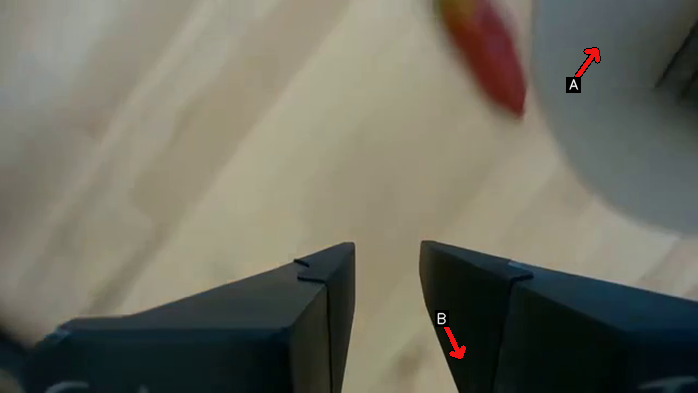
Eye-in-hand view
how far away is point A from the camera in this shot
I'd say 31.7 cm.
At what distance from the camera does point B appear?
8.2 cm from the camera.
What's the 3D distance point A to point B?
That's roughly 35.1 cm.
